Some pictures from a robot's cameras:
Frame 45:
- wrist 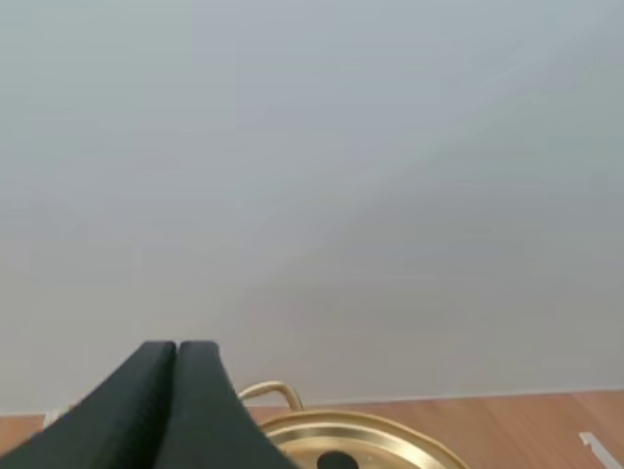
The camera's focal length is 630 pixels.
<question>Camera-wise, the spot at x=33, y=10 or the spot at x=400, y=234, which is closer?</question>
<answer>The spot at x=33, y=10</answer>
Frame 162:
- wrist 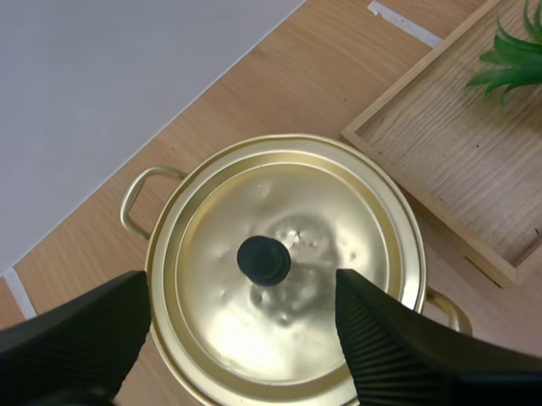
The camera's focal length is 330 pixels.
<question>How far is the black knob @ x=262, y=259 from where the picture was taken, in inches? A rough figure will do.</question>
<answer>7 inches</answer>
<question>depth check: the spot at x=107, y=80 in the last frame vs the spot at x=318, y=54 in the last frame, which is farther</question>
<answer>The spot at x=318, y=54 in the last frame</answer>
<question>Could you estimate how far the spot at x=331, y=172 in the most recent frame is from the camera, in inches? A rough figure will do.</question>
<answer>8 inches</answer>
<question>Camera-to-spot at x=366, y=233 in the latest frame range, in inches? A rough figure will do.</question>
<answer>8 inches</answer>
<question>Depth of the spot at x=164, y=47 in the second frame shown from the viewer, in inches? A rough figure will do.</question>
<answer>11 inches</answer>
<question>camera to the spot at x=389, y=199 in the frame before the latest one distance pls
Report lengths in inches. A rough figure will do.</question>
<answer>20 inches</answer>
